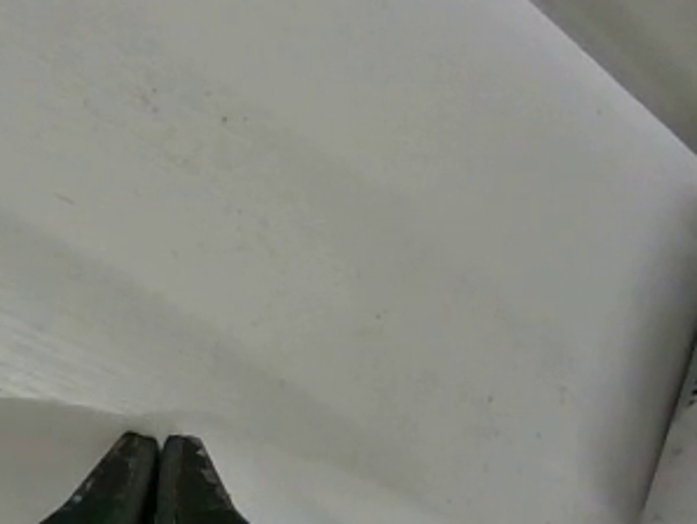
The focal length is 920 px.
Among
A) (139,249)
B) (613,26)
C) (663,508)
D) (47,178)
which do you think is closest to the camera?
(47,178)

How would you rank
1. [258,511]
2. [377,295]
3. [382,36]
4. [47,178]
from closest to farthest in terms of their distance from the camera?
[47,178]
[258,511]
[377,295]
[382,36]

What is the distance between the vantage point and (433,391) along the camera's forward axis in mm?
518

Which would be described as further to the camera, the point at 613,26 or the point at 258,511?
the point at 613,26

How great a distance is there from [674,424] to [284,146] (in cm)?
38.1

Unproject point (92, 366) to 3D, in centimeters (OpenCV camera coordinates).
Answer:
(-10.6, 4.3, 36.7)

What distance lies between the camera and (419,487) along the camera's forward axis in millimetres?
499

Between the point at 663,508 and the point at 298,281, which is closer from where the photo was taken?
the point at 298,281

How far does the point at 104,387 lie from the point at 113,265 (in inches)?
2.06

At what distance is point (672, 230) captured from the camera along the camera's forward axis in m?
0.74

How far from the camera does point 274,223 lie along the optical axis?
0.45 meters

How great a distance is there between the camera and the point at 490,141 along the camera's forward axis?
58.8cm

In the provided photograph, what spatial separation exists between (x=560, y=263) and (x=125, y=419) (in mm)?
345

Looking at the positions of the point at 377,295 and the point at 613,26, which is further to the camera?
the point at 613,26

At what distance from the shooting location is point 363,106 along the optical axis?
51.0cm

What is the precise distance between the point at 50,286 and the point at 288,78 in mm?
178

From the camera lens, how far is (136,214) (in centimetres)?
39.4

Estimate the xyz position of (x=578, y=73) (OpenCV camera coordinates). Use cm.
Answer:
(15.3, -12.6, 67.3)

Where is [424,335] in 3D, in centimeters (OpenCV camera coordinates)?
(4.1, 4.2, 52.0)

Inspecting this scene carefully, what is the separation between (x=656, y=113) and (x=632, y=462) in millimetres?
264

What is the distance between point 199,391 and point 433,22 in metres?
0.28

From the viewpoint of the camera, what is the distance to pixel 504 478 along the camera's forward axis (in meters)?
0.55

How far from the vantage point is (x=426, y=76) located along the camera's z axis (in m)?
0.55
